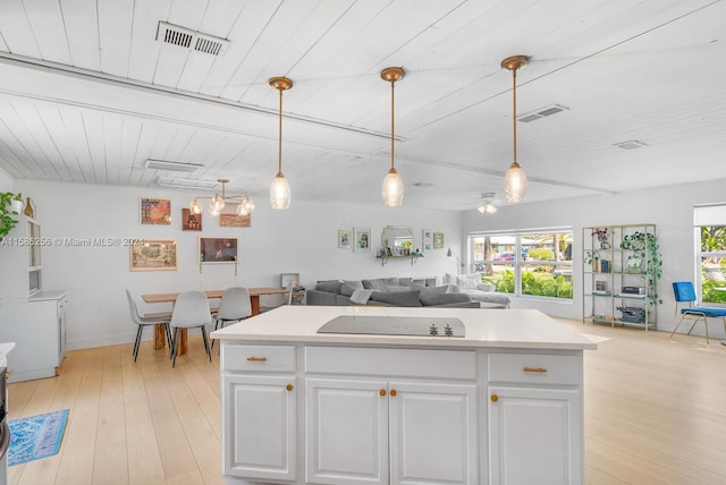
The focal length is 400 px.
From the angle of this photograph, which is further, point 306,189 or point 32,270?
point 306,189

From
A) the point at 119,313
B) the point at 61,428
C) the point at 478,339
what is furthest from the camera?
the point at 119,313

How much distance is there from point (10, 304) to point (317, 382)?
3910 mm

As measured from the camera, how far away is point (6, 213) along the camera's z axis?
373 centimetres

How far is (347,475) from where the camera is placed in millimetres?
2043

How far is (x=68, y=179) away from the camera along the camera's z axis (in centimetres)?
522

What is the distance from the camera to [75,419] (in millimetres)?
3154

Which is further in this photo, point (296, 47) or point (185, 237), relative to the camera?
point (185, 237)

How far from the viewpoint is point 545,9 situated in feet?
5.49

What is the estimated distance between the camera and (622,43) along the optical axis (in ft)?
6.36

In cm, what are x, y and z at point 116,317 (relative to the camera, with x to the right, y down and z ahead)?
(-356, 109, 571)

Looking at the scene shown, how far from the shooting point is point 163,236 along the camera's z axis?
239 inches

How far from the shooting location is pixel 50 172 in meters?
4.75

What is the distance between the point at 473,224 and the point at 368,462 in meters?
8.10

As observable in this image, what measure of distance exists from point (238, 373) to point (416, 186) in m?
4.38

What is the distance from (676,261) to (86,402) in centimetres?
793

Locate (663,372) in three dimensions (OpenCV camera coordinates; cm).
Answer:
(320, 138, 422)

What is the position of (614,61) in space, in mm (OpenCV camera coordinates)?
(1351, -973, 2129)

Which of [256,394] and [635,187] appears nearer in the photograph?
[256,394]

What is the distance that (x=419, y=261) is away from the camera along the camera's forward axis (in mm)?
9055

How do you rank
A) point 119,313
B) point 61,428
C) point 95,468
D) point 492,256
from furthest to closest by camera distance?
point 492,256
point 119,313
point 61,428
point 95,468

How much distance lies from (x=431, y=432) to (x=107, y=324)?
5432 mm

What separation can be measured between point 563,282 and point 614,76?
252 inches
